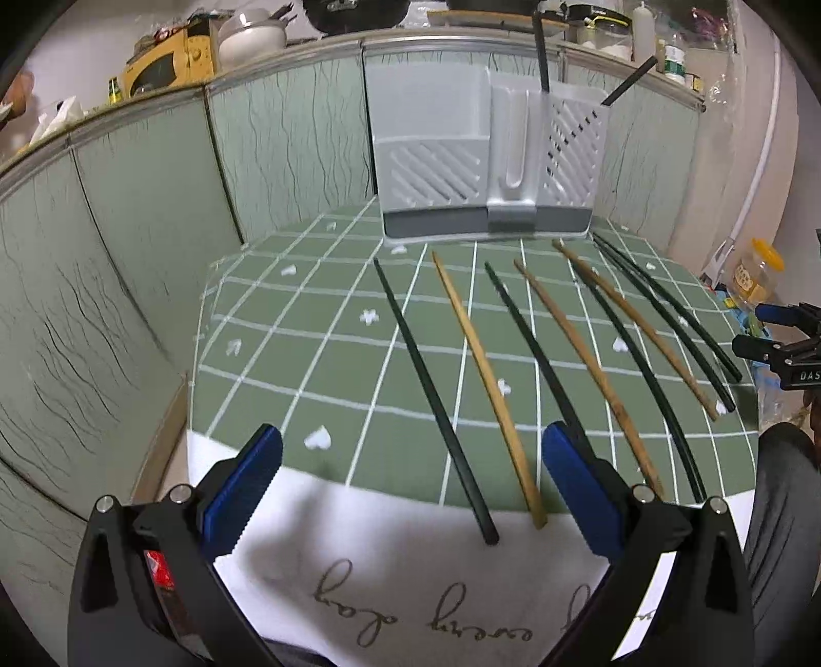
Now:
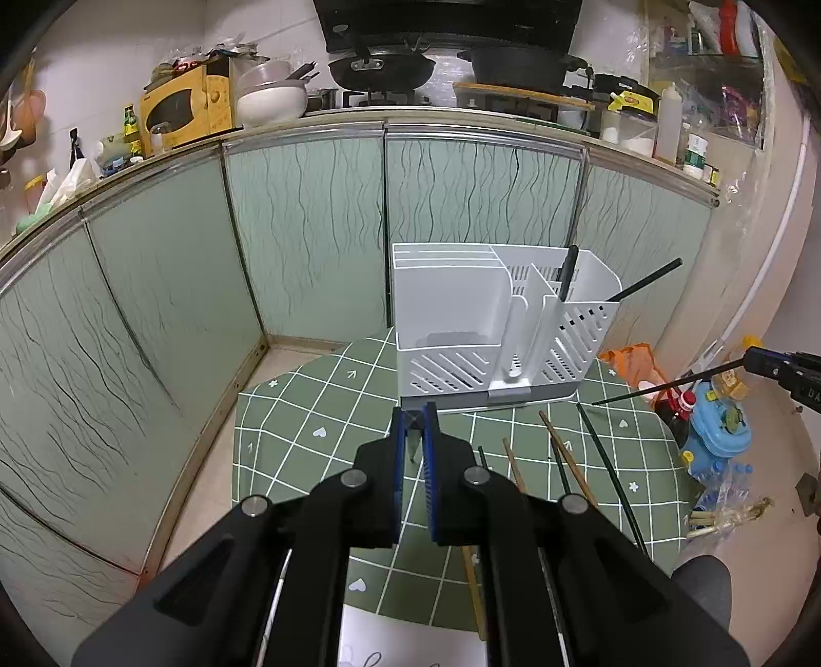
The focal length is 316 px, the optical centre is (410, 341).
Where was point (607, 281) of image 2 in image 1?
[593, 98]
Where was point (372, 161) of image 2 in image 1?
[352, 77]
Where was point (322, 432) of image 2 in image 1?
[291, 270]
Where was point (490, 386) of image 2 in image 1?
[488, 201]
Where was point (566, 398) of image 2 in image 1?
[579, 235]
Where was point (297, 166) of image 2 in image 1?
[279, 93]
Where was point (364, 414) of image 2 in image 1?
[342, 251]
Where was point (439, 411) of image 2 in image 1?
[433, 237]
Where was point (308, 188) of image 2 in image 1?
[290, 112]
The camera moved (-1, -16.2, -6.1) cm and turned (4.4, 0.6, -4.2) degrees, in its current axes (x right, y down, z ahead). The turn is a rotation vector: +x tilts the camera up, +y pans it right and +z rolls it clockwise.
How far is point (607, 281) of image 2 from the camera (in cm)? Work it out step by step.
Match in image 1: (593, 98)
Lens distortion: too large to triangulate
Depth by eye ≈ 30.2 cm
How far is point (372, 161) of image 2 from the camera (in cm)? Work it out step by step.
Match in image 1: (352, 77)
Lens distortion: too large to triangulate
Depth by eye ≈ 63.1 cm
